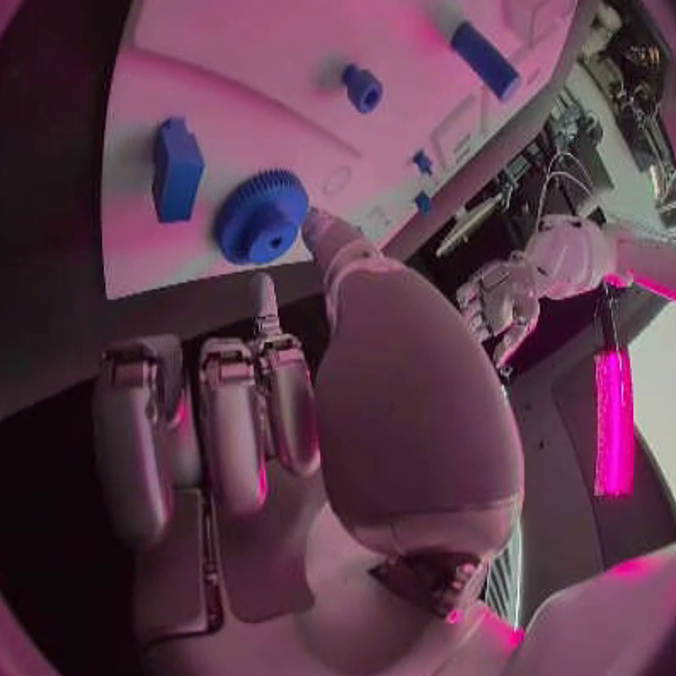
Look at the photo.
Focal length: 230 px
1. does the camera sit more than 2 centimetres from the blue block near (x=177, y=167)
Yes
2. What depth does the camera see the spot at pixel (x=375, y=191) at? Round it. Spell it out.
Twenty-one centimetres
